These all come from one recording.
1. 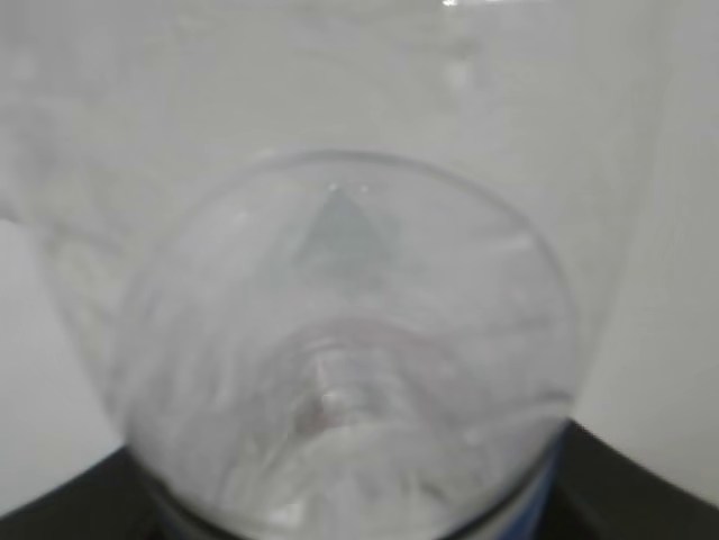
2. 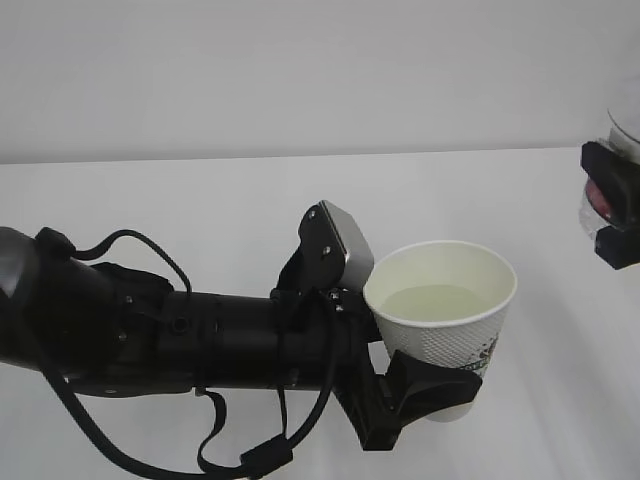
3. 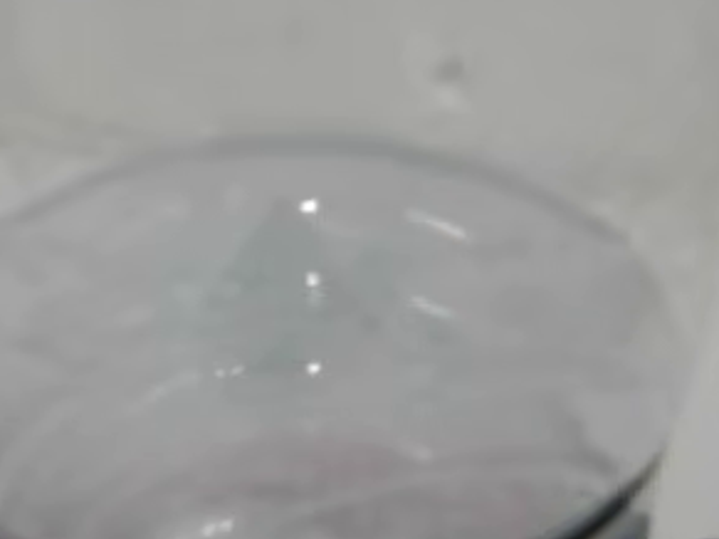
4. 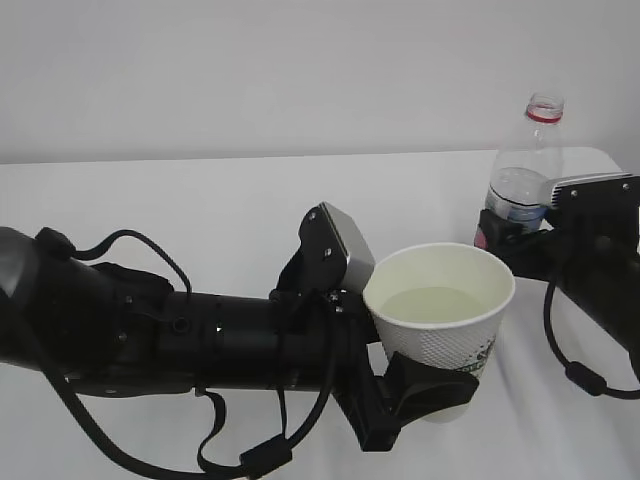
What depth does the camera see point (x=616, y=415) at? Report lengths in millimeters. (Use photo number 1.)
497 millimeters
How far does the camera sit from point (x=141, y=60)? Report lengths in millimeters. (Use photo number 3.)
337 millimeters
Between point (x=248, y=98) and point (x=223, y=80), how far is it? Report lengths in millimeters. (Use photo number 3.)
8 millimeters
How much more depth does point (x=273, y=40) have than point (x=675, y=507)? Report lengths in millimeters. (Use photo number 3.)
102 millimeters
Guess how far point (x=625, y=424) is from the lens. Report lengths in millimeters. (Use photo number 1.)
497 millimeters
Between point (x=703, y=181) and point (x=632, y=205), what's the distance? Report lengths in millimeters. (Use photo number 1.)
49 millimeters
